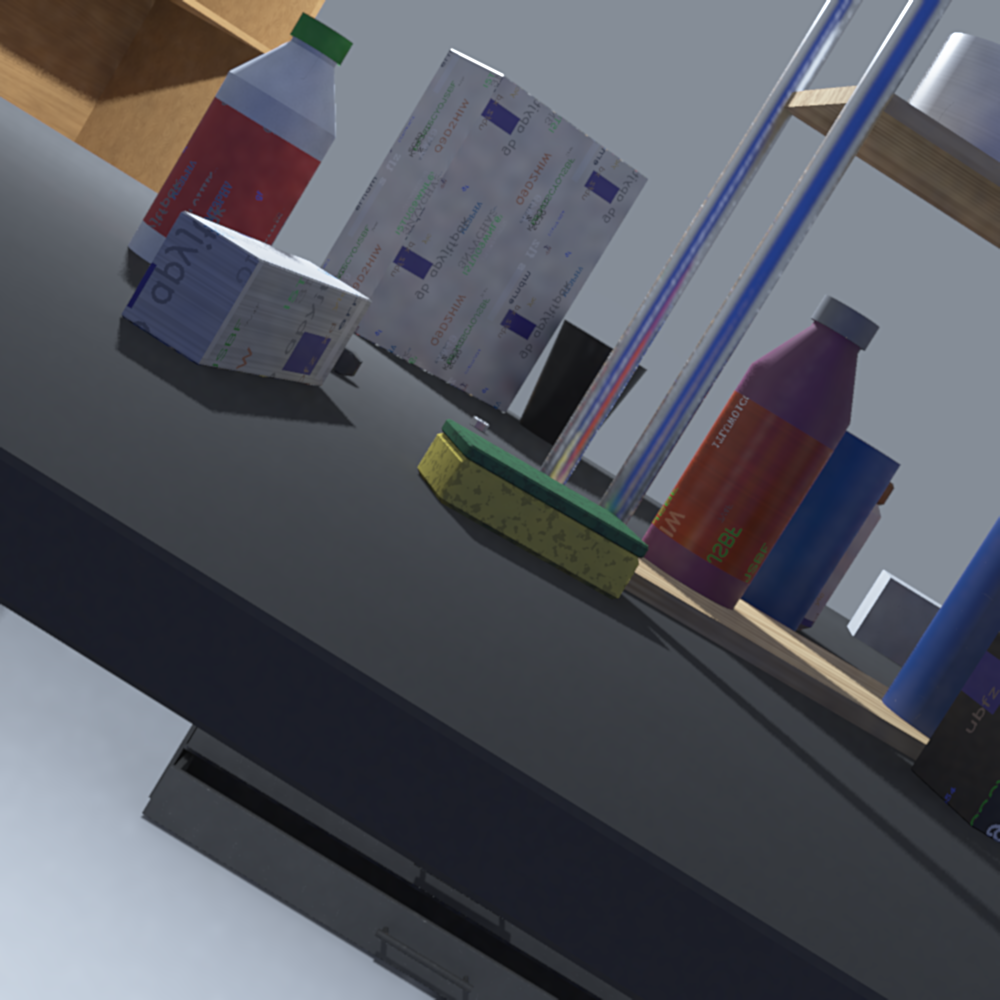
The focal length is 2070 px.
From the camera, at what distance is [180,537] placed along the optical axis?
0.473 meters

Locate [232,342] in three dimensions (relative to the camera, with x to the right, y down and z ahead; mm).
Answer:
(-103, -61, 795)

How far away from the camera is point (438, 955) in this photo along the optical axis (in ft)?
8.634

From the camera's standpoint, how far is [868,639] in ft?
4.672

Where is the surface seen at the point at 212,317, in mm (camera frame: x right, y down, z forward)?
(-107, -68, 772)

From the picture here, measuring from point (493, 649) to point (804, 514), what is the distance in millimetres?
535

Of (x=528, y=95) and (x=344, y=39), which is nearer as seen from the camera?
(x=344, y=39)

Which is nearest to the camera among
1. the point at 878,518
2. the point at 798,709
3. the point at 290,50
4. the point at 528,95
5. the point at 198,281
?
the point at 198,281

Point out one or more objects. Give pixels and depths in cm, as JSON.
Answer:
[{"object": "bottle", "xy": [761, 457], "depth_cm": 95.9}]

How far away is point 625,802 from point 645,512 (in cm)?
91.6

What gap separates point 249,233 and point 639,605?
1.017ft

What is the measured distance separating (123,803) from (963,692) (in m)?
1.934

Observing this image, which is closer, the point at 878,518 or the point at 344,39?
the point at 344,39

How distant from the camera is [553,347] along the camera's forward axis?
1.493 metres

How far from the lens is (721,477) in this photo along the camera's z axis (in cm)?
96.4

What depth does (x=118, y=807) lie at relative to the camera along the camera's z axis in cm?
262.6

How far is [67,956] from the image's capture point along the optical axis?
6.996 feet

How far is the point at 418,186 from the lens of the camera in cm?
139.4
